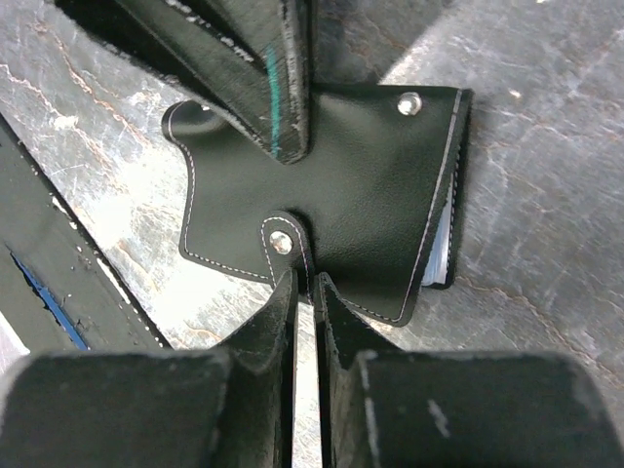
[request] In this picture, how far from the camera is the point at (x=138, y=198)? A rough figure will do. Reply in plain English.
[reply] It's 20 centimetres away.
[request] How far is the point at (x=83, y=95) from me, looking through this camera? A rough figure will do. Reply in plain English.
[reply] 20 centimetres.
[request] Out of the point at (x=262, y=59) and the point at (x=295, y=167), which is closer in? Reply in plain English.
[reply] Looks like the point at (x=262, y=59).
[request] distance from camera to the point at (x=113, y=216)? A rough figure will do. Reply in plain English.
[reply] About 21 centimetres.
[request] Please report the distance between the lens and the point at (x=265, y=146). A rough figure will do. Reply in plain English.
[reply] The camera is 13 centimetres from the point at (x=265, y=146).
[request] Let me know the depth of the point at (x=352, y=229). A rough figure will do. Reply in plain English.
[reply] Somewhere near 13 centimetres.
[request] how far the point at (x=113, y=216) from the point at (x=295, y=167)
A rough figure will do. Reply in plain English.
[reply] My estimate is 12 centimetres.
